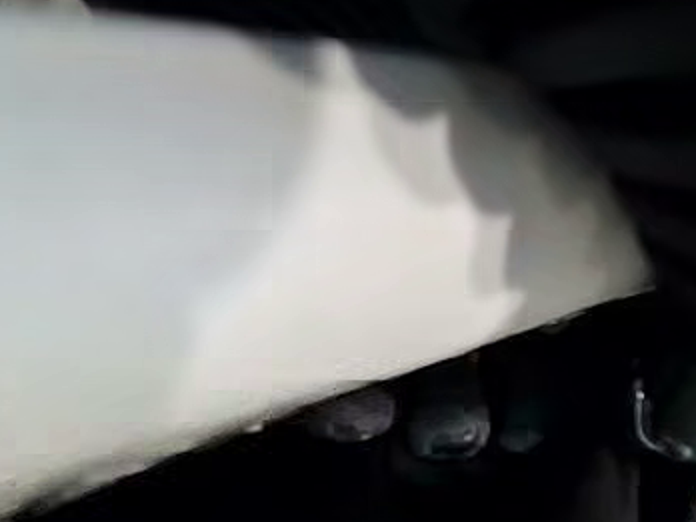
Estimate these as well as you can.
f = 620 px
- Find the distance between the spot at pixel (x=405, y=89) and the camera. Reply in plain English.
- Approximately 0.069m.
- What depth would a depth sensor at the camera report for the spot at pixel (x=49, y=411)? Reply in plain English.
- Depth: 0.059m.
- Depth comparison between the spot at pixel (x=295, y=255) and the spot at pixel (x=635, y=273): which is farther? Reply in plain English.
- The spot at pixel (x=635, y=273) lies farther out.
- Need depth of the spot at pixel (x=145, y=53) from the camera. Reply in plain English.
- That's 0.058m.
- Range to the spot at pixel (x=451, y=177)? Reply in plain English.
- It's about 0.070m away.
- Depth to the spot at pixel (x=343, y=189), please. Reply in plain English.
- The spot at pixel (x=343, y=189) sits about 0.065m away.
